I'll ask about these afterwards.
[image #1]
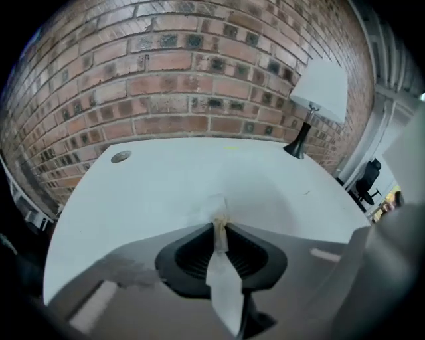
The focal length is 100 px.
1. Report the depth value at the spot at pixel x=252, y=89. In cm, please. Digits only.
25.9
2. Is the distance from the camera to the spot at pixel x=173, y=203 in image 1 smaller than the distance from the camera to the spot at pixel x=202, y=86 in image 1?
Yes.
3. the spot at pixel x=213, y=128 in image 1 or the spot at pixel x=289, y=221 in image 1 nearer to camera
spot at pixel x=289, y=221 in image 1
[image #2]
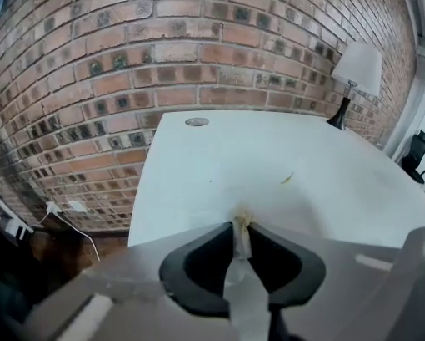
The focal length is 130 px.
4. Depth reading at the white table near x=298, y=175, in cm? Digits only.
16.4
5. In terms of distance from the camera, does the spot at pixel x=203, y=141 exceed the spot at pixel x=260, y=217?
Yes.
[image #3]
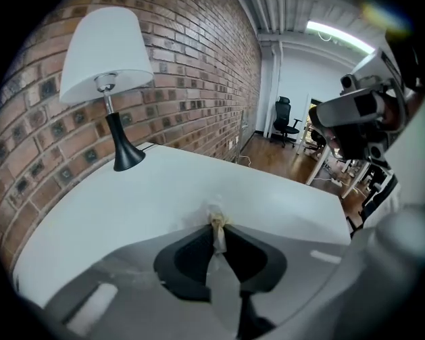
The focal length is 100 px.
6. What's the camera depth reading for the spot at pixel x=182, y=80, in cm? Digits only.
40.1
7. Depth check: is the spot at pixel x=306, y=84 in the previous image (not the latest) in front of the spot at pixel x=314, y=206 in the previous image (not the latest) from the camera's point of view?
No.
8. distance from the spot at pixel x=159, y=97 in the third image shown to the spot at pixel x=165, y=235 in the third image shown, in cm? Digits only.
47.9
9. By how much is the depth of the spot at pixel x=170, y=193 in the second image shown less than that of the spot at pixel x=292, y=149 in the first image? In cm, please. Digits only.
18.7
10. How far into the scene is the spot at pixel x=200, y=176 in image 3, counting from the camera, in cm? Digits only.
18.9
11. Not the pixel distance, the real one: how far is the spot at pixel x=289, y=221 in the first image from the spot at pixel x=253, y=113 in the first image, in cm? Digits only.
35.0
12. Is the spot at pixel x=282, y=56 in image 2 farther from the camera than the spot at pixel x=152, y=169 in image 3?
Yes.
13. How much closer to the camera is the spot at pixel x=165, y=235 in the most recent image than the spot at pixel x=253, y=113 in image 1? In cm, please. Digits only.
21.2
